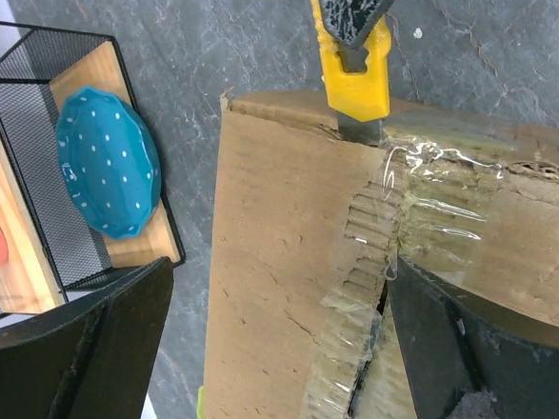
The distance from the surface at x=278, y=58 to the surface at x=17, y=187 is 27.8 centimetres.
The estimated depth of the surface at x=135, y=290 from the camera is 11.2 centimetres.
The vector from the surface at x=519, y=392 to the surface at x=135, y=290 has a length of 9.9 centimetres.
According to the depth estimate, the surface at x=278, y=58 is 35.4 centimetres from the camera.
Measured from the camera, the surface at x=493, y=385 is 7.2 centimetres away.
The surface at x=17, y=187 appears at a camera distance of 35.8 centimetres.
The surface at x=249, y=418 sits 21.9 centimetres from the camera.
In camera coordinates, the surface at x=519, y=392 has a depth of 6.4 centimetres.
